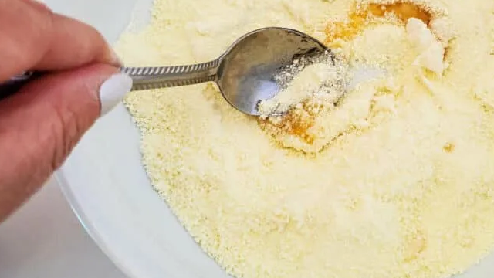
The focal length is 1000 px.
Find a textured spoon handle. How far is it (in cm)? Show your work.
Location: (172, 75)
Endpoints: (123, 72), (217, 71)
Size in pixels = sqrt((217 - 123)^2 + (72 - 71)^2) = 94 px
Physical size ≈ 3.2 cm
Distance = focal length * physical size / size in pixels = 1000 * 3.2 / 94 = 34.0 cm
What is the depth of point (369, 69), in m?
0.373
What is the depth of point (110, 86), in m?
0.310
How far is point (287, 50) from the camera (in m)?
0.370
